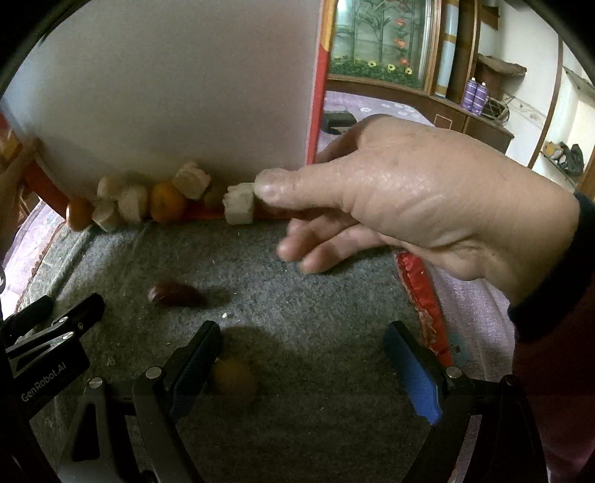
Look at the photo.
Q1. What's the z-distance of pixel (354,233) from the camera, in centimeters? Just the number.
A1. 13.0

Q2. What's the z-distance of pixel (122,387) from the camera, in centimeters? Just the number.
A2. 5.7

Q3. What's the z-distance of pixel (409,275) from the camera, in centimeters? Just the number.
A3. 13.5

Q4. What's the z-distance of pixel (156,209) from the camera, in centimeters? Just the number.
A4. 14.4

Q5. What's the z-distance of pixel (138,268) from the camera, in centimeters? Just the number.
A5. 14.1

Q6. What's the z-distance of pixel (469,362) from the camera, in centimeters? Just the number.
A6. 10.0

